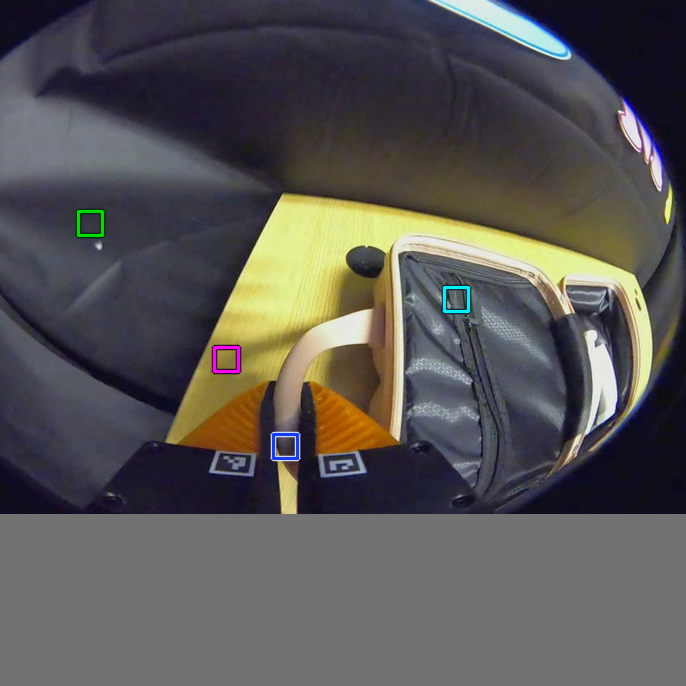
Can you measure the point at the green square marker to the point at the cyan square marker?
approximately 17.3 inches
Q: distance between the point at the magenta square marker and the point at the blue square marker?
approximately 5.8 inches
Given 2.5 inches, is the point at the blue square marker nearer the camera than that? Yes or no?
no
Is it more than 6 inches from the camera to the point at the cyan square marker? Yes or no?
yes
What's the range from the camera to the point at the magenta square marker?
approximately 8.2 inches
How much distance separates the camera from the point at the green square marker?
approximately 8.6 inches
